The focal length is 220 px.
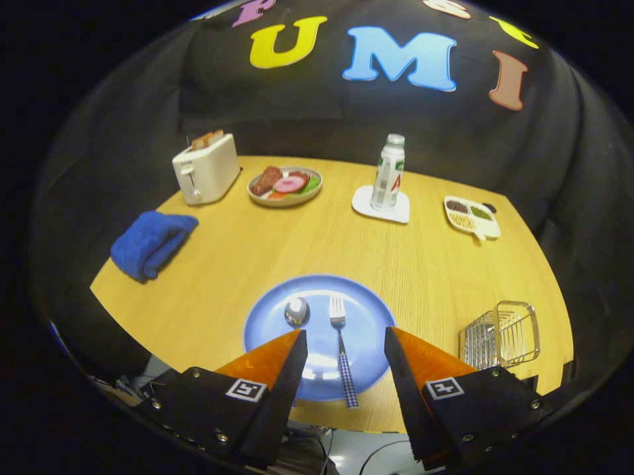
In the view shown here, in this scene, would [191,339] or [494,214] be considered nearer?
[191,339]

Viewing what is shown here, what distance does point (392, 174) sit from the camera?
0.417 meters

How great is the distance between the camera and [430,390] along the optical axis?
0.175 feet

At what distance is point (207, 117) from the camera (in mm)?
710

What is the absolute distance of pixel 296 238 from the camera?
16.76 inches

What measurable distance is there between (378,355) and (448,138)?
2.330ft

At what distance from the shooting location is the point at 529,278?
0.300 metres

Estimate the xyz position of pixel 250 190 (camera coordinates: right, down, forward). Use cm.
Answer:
(-17.9, -14.3, 54.6)

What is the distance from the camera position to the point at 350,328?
0.267 metres

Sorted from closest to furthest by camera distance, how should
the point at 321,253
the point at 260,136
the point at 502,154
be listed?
the point at 321,253 → the point at 502,154 → the point at 260,136

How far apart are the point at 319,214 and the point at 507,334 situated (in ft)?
1.558

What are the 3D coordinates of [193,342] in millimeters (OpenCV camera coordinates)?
(-195, 175, 250)

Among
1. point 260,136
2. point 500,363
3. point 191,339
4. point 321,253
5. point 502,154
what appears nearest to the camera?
point 500,363

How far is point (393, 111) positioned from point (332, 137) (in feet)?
0.763

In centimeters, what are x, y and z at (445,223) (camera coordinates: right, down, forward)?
(30.9, -4.1, 45.9)

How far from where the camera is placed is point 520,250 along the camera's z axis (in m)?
0.371

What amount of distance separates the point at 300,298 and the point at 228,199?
40.9 cm

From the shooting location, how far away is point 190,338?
254 millimetres

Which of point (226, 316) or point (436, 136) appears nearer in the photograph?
point (226, 316)

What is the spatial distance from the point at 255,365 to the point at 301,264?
28.4 cm

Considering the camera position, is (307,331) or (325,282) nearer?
(307,331)

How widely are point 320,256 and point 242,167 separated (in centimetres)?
57.0

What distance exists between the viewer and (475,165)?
55.7cm
